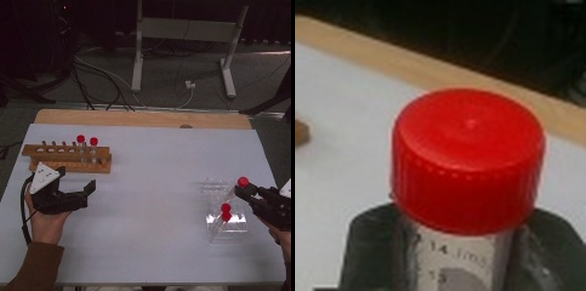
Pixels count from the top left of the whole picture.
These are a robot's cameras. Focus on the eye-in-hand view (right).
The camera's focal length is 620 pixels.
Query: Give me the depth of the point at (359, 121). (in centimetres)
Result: 53.2 cm
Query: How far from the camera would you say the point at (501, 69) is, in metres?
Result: 1.763 m
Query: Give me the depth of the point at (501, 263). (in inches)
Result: 3.3 in
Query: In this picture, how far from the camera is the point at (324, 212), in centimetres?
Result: 41.8 cm
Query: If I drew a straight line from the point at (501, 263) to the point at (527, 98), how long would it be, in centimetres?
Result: 53.9 cm
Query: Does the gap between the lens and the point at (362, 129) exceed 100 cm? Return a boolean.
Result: False
